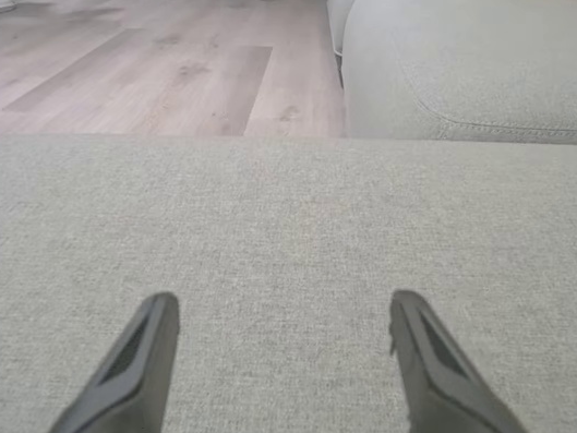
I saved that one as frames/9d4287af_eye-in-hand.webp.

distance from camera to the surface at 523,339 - 8.0 inches
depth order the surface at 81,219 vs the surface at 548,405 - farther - the surface at 81,219
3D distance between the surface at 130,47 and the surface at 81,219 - 84.9 inches
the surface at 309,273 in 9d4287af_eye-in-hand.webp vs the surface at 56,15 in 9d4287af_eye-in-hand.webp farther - the surface at 56,15 in 9d4287af_eye-in-hand.webp
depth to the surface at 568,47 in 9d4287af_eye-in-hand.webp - 28.8 inches
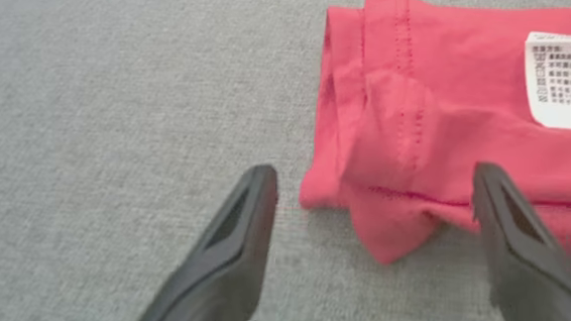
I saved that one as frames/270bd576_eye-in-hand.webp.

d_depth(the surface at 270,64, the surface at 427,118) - 3.4 inches
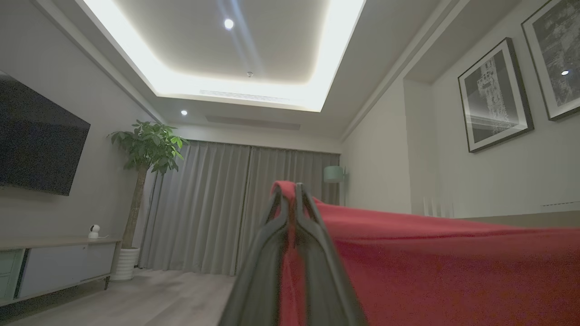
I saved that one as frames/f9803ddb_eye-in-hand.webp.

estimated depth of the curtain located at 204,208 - 135.6 inches
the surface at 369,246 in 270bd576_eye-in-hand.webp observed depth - 5.3 inches
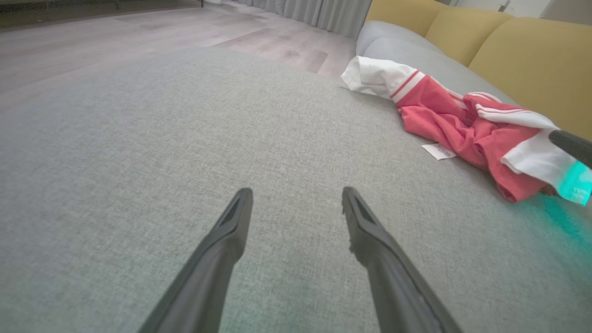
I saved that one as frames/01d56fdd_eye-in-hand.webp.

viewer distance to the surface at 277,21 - 109.5 inches
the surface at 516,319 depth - 5.3 inches
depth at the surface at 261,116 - 9.1 inches
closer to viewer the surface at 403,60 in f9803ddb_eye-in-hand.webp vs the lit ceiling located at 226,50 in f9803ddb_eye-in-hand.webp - the surface at 403,60 in f9803ddb_eye-in-hand.webp
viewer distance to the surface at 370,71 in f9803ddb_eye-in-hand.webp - 89.2 inches
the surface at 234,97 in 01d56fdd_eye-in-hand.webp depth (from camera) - 9.9 inches
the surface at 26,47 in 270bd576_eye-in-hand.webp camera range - 10.2 inches
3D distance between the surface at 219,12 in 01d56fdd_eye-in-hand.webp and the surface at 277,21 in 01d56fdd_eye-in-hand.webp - 29.2 inches
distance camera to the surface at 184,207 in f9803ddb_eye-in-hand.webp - 134.9 inches
